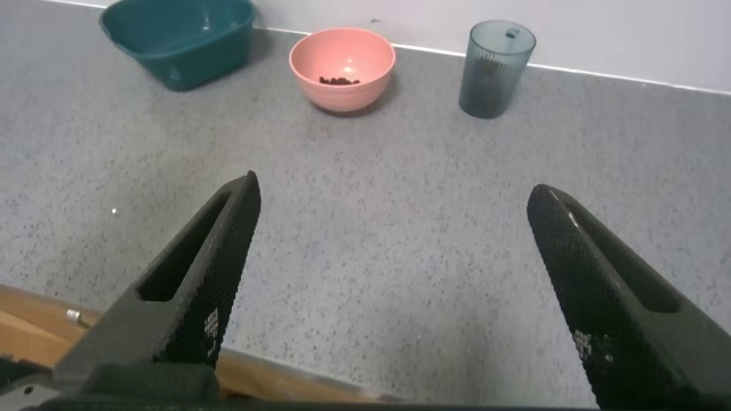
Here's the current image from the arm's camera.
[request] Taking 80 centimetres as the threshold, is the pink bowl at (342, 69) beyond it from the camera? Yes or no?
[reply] no
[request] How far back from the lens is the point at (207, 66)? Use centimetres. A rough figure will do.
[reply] 57 centimetres
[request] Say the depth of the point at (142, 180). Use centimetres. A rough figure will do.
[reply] 48 centimetres
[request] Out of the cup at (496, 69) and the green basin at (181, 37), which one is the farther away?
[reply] the green basin
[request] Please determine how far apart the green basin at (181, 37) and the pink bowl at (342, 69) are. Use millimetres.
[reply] 314 millimetres
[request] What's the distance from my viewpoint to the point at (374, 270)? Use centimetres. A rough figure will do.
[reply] 40 centimetres
